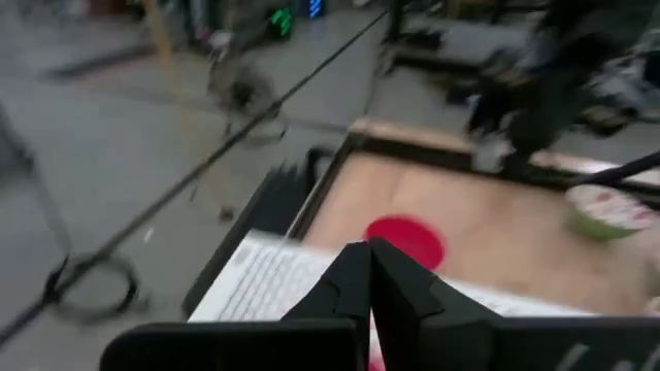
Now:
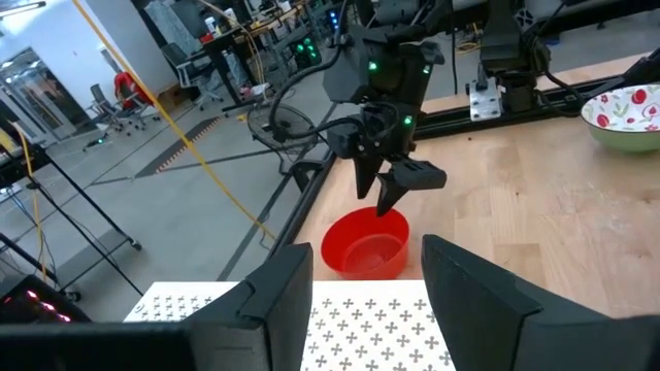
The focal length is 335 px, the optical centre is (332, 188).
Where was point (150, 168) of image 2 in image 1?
[62, 74]
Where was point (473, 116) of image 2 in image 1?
[475, 165]
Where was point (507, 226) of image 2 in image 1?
[502, 263]
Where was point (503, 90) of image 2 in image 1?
[505, 151]
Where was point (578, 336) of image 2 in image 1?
on the gripper
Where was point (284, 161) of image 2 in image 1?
[232, 123]
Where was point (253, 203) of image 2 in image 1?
[187, 158]
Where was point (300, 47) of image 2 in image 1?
[277, 15]
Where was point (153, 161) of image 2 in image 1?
[64, 67]
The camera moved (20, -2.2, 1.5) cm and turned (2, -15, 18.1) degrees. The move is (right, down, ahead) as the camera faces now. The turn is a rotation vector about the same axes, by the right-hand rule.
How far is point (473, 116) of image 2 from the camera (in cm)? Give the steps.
Same point in image 1: (475, 165)
Lens distortion: small
Without the rotation = (475, 165) rotated by (-2, 15, -18.1) degrees = (576, 109)
Parallax in x = 576 - 473 = 103 px
Pixels from centre = 576 - 332 = 244 px
Depth = (focal length * move right - pixels from centre * move ahead) / parallax = (335 * 20 - 244 * 1.5) / 103 = (6700 - 366) / 103 = 6334 / 103 = 61.5 cm
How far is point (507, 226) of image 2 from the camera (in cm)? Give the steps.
Same point in image 1: (502, 263)
Lens distortion: small
Without the rotation = (502, 263) rotated by (-2, 15, -18.1) degrees = (655, 207)
Parallax in x = 655 - 507 = 148 px
Pixels from centre = 655 - 332 = 323 px
Depth = (focal length * move right - pixels from centre * move ahead) / parallax = (335 * 20 - 323 * 1.5) / 148 = (6700 - 484.5) / 148 = 6215.5 / 148 = 42.0 cm
